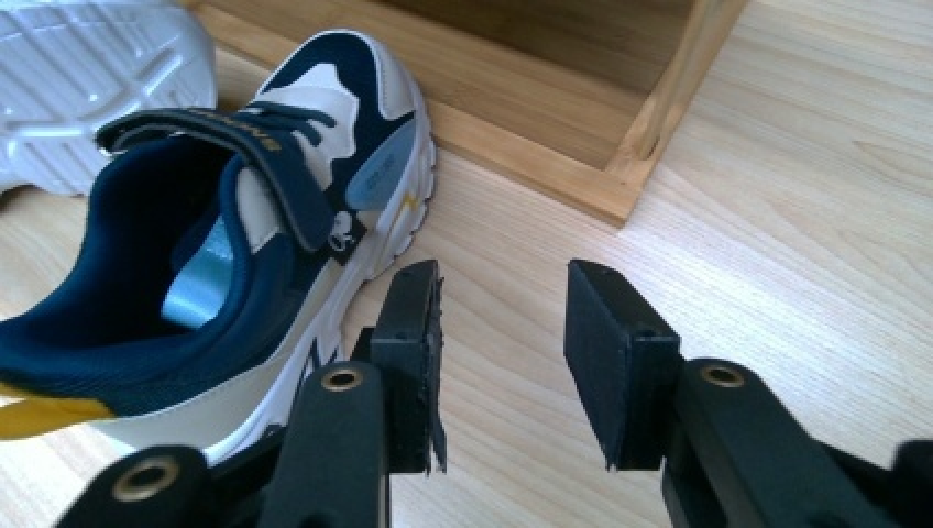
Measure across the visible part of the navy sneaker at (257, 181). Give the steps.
True size ≈ 19.2 cm
Endpoints: (124, 440), (335, 32)
Size in pixels = √((335 − 124)² + (440 − 32)²) = 459 px
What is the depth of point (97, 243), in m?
0.161
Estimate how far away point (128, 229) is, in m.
0.168
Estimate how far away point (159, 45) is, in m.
0.224
